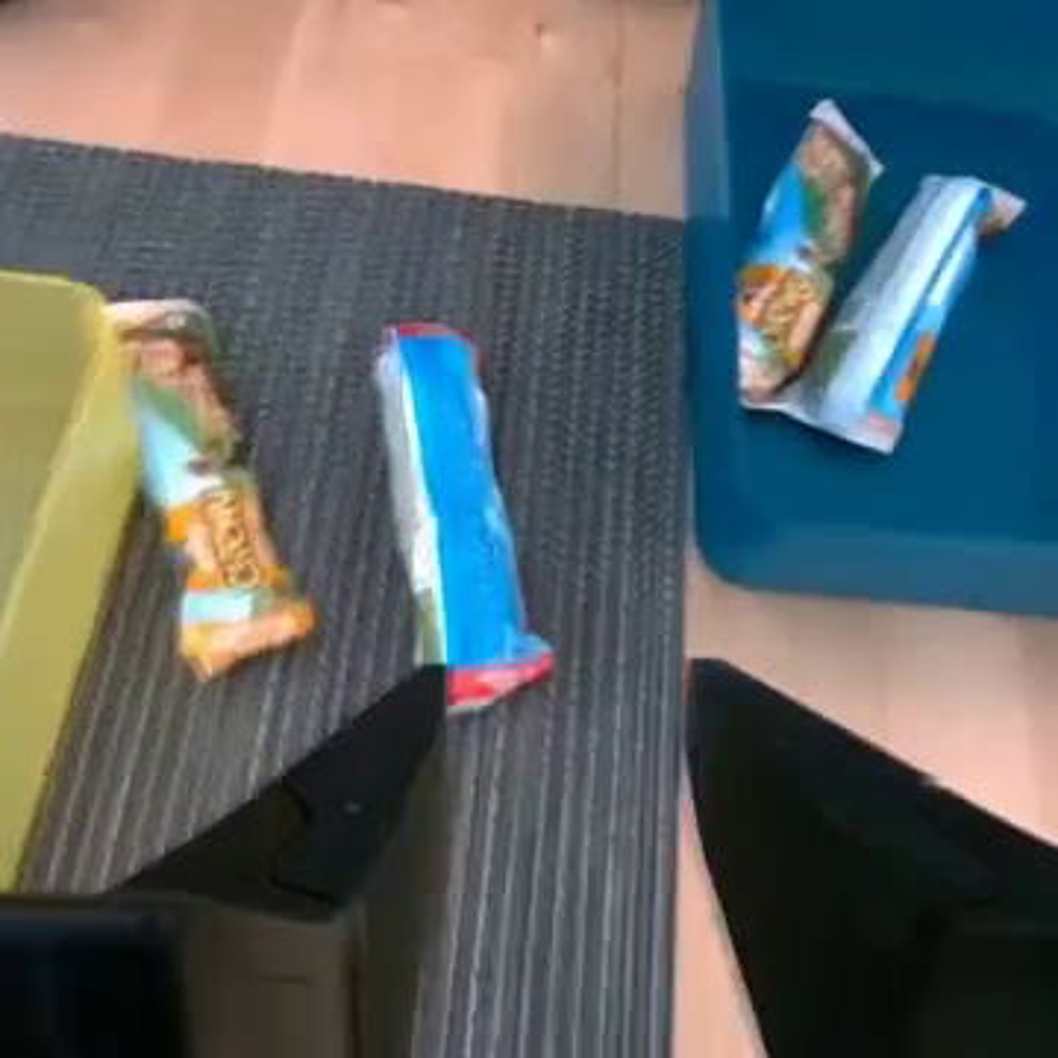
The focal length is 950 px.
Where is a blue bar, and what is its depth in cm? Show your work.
Position in the image: (454, 536)
Edges: (401, 325), (497, 701)
Size in pixels = sqrt((497 - 401)^2 + (701 - 325)^2) = 388 px
Physical size ≈ 12.9 cm
Depth = focal length * physical size / size in pixels = 950 * 12.9 / 388 = 31.6 cm
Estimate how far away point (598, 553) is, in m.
0.317
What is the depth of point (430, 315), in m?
0.352
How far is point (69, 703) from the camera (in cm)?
28.1
